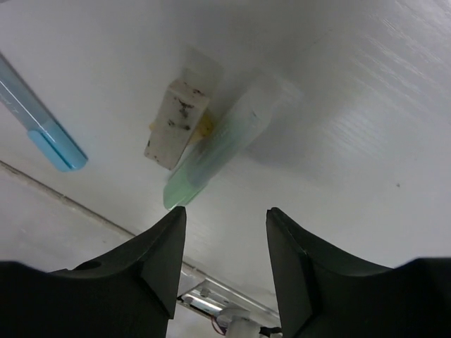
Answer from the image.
The gripper backs away from the beige speckled eraser by moving to the right.
Toward the translucent green marker seen at (211, 151), the beige speckled eraser seen at (176, 124) needs a camera-frame move of 1.7 cm to the right, 1.3 cm down and 2.1 cm forward.
